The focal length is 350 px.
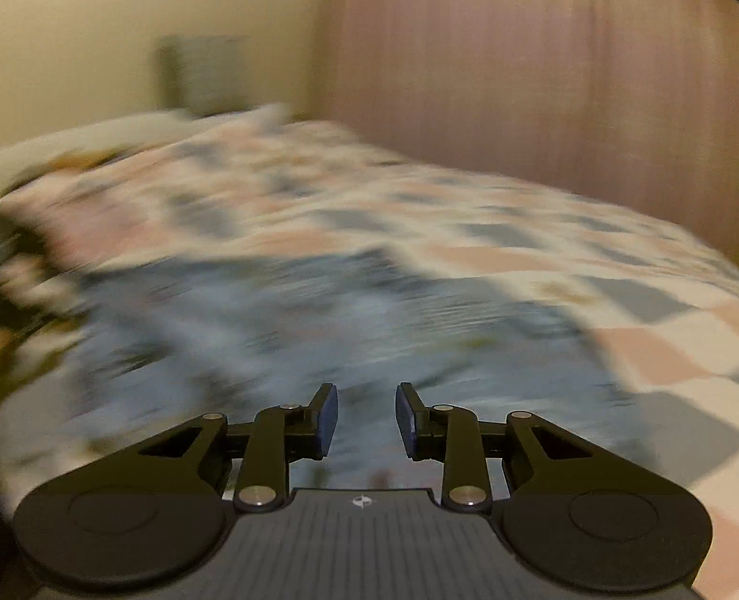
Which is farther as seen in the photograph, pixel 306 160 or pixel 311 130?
pixel 311 130

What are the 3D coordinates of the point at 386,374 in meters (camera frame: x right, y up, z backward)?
(0.012, -0.051, -0.237)

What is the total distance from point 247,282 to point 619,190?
188.8 centimetres

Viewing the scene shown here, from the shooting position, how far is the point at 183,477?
5.5 cm

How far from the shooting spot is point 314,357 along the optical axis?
0.270 metres

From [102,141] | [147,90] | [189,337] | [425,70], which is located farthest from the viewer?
[425,70]

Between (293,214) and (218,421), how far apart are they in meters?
0.557

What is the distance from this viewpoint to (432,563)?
40 millimetres

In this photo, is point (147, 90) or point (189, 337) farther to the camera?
point (147, 90)

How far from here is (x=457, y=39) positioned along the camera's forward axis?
58.20 inches

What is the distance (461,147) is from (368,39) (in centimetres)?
86.7

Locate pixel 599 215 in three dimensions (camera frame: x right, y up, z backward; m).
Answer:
(0.690, 0.260, -0.878)

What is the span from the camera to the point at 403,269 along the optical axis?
41.5 cm

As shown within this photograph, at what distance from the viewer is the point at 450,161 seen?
1.829 m

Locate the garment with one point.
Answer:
(318, 313)

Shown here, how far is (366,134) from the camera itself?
197.0 cm

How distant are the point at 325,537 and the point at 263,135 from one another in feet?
3.137

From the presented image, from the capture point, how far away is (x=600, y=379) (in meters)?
0.234
